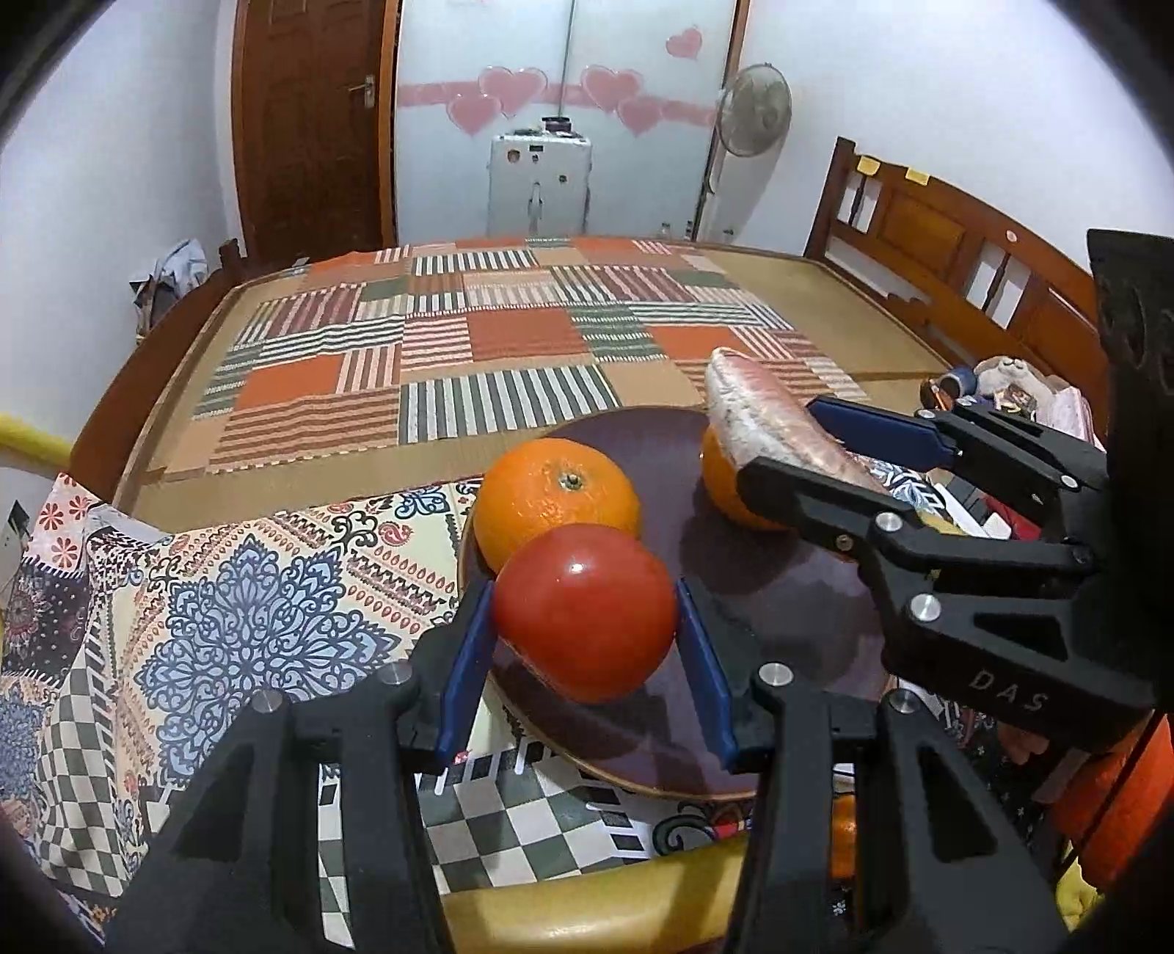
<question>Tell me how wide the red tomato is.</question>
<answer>roughly 0.045 m</answer>
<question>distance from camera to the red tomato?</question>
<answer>Roughly 0.099 m from the viewpoint.</answer>
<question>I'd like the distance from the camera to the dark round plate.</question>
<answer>Roughly 0.184 m from the viewpoint.</answer>
